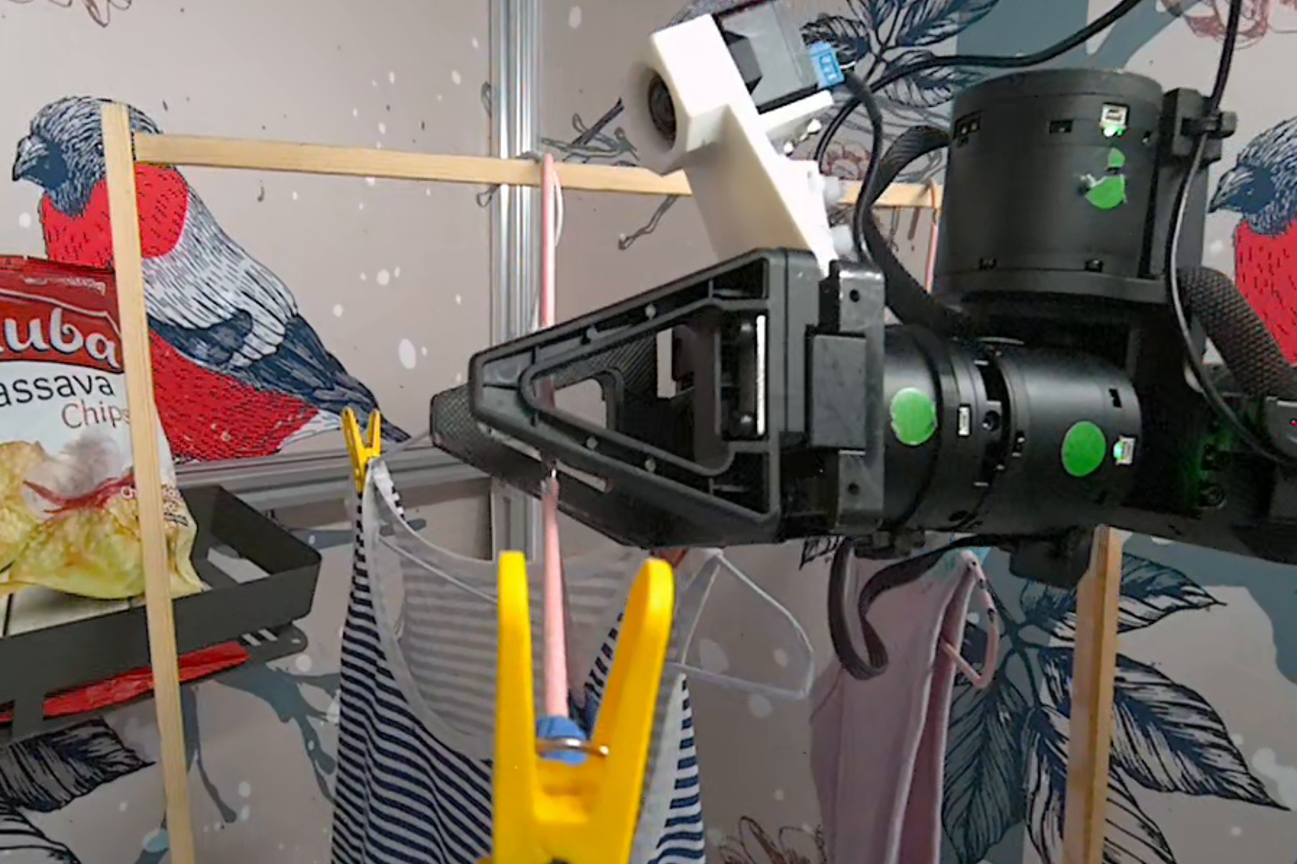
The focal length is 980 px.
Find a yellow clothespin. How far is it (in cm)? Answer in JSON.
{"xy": [576, 802], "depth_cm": 10.6}
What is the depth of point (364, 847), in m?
0.677
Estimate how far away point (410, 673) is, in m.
0.629
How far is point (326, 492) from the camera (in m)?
0.787
